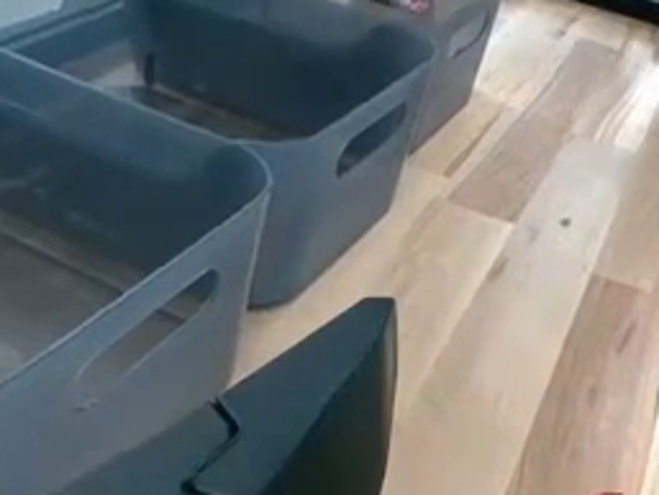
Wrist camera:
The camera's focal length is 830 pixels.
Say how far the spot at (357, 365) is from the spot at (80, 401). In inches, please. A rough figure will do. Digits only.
7
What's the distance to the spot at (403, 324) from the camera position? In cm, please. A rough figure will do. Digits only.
34
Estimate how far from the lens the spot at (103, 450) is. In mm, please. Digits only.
256
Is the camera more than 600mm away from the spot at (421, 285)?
no
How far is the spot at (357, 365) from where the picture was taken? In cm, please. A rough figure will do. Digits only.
8
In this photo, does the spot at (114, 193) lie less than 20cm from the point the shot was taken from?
no
